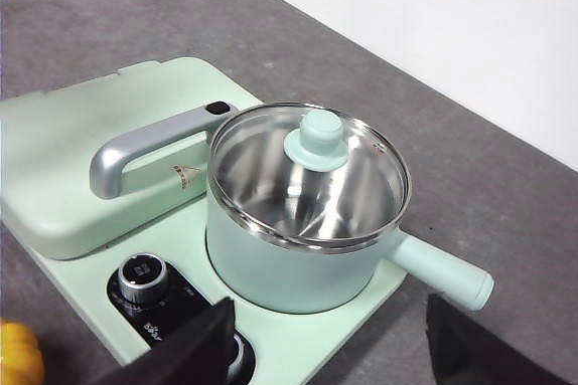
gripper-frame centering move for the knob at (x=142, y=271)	Left: 5.4 inches / down: 3.8 inches
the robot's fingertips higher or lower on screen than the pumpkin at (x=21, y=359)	Higher
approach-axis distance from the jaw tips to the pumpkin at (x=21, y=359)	5.5 inches
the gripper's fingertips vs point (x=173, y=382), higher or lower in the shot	Higher
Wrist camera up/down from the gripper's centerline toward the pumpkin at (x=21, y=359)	Down
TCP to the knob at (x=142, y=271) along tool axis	7.4 inches
